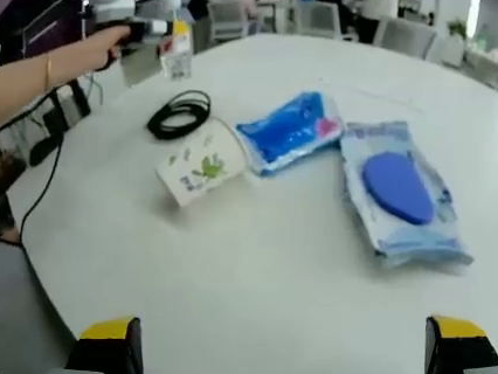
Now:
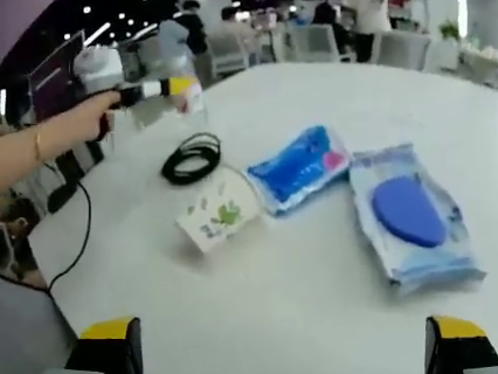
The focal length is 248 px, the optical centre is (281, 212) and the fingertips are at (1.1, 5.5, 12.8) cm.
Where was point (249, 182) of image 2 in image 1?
[237, 137]
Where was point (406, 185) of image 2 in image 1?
[398, 160]
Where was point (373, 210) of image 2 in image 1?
[363, 181]
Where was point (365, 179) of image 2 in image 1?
[357, 149]
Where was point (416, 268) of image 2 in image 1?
[403, 243]
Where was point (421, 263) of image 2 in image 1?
[408, 239]
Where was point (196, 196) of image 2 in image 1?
[180, 148]
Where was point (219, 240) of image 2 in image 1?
[199, 193]
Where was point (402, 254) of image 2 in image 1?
[389, 227]
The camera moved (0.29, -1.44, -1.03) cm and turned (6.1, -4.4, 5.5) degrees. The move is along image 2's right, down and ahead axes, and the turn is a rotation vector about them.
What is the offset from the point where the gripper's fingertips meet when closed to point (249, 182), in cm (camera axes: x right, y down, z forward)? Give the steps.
Same point in image 1: (237, 137)
Lens distortion: too large to triangulate
Depth ≈ 24.3 cm
Right of the camera ≈ -3.2 cm
Down from the camera ≈ -3.1 cm
Offset = (right, down, depth) − fingertips = (-3.2, -3.1, 24.3) − (1.1, 5.5, 12.8) = (-4.3, -8.6, 11.5) cm
Between the fingers? no
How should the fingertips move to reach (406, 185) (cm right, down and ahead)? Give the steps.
Same point in image 1: (398, 160)
Lens distortion: too large to triangulate
Depth ≈ 27.2 cm
Right of the camera ≈ 15.1 cm
Down from the camera ≈ -3.4 cm
Offset = (right, down, depth) − fingertips = (15.1, -3.4, 27.2) − (1.1, 5.5, 12.8) = (14.0, -8.9, 14.4) cm
Between the fingers? no
